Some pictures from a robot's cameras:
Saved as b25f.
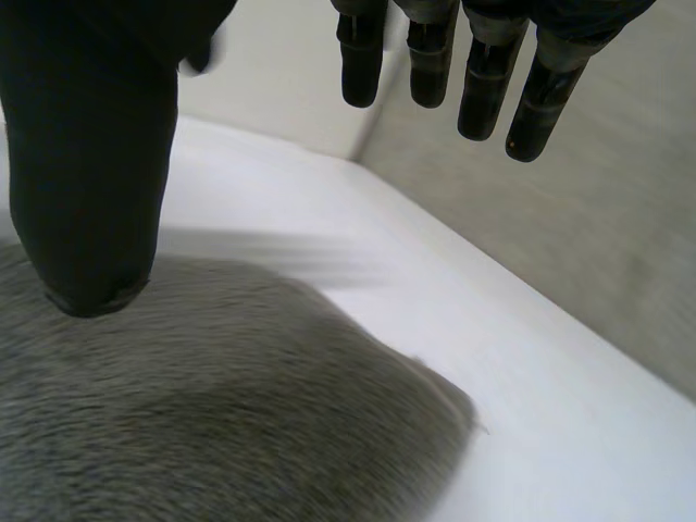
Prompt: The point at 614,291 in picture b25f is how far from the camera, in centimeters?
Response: 61.4

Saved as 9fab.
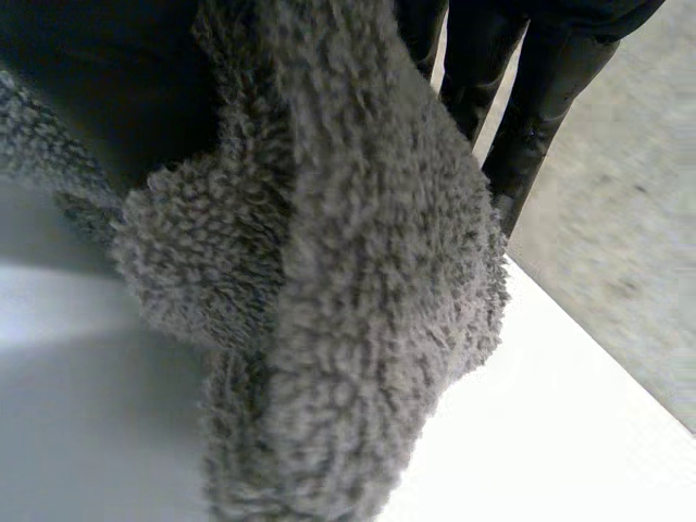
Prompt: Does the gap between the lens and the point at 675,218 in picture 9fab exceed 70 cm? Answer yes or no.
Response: no

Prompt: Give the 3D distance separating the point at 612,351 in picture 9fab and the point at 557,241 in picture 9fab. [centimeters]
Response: 15.2

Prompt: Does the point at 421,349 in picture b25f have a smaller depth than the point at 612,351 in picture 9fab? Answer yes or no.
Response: yes

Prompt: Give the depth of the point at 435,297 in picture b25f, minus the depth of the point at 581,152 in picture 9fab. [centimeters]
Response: -7.3

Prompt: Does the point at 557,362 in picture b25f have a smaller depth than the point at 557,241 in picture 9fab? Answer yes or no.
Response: yes

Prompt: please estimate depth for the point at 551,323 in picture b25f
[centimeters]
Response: 57.9

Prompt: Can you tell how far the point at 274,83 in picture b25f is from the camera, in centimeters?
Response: 75.2

